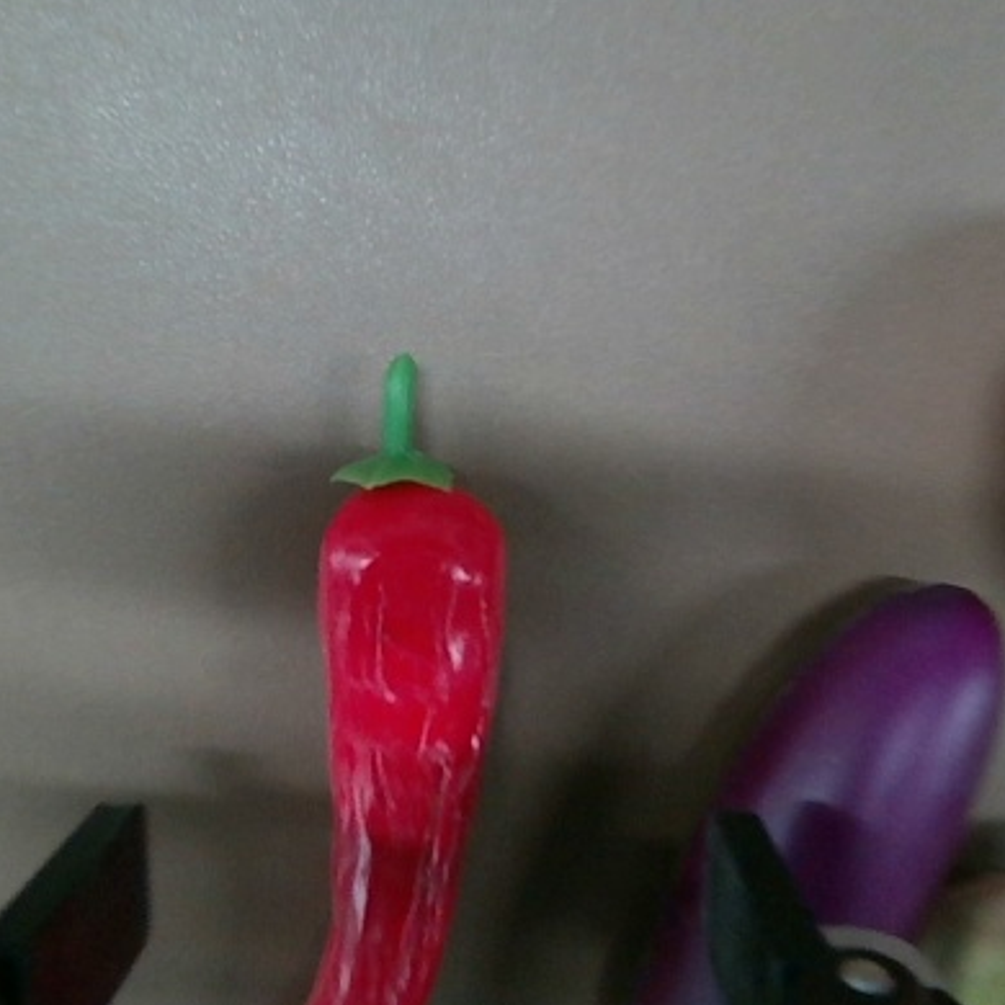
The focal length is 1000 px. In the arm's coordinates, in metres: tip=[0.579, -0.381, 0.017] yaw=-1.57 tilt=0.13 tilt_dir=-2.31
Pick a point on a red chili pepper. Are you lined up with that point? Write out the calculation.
Red chili pepper: pixel (408, 679)
Spot straight below the gripper: (429, 827)
Offset right in the picture ≈ -0.003 m
Offset up in the picture ≈ 0.026 m
Picture right, in the arm's axes = (cos(yaw), sin(yaw)) = (cos(-1.57), sin(-1.57)) = (0.001, -1.000)
Picture up, in the arm's axes = (-sin(yaw), cos(yaw)) = (1.000, 0.001)
Move = offset right * picture right + offset up * picture up = -0.003 * (0.001, -1.000) + 0.026 * (1.000, 0.001) = (0.026, 0.003) m
New position = tip + move = (0.579, -0.381) + (0.026, 0.003) = (0.605, -0.378) m
Length of the move = sqrt(0.026^2 + 0.003^2) = 0.026 m
Lined up (within 0.02 m)? 0.026 >= 0.02, so no
